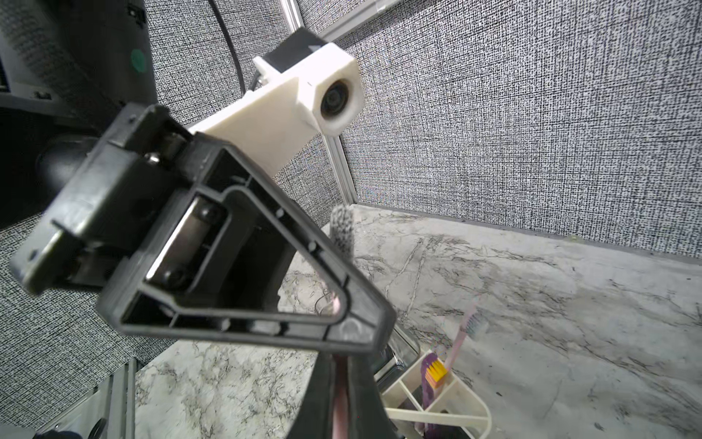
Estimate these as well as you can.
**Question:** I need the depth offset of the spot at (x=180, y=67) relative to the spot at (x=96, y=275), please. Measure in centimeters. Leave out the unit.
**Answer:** 49

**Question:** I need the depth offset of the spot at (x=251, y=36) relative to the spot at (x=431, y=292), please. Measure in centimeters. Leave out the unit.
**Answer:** 18

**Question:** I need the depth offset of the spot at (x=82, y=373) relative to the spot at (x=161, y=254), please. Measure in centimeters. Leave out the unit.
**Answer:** 47

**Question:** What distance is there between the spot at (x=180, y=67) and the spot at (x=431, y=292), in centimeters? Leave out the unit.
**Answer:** 73

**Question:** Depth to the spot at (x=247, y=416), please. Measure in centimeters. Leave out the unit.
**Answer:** 39

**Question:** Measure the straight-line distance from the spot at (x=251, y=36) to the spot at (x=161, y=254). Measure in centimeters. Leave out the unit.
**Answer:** 75

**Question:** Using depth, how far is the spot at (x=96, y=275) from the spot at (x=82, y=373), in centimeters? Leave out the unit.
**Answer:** 75

